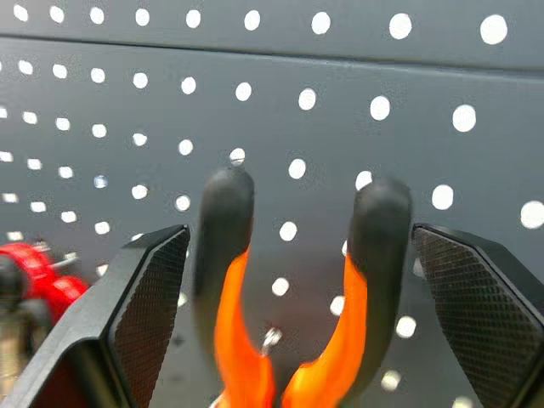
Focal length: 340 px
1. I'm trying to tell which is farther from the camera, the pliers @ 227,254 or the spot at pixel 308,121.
the spot at pixel 308,121
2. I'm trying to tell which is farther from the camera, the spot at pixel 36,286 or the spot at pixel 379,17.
the spot at pixel 36,286
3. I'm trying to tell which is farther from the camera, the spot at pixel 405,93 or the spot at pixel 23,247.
the spot at pixel 23,247
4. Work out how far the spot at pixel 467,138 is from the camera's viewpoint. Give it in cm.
10.8 centimeters
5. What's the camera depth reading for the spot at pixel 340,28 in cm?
11.6 centimeters
